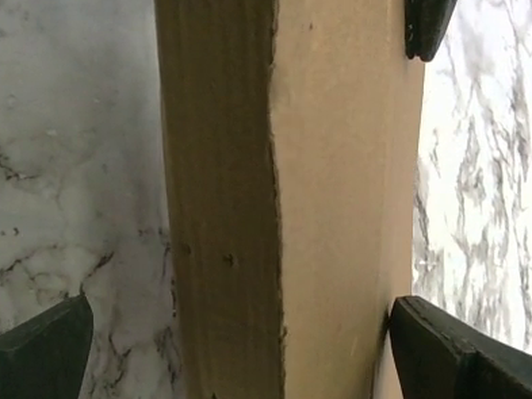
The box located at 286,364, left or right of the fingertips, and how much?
right by 0.4 inches
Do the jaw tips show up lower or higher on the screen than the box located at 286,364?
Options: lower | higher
higher
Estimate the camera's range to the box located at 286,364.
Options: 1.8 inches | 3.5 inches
3.5 inches
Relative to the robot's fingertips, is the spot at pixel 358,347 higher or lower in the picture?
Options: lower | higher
lower
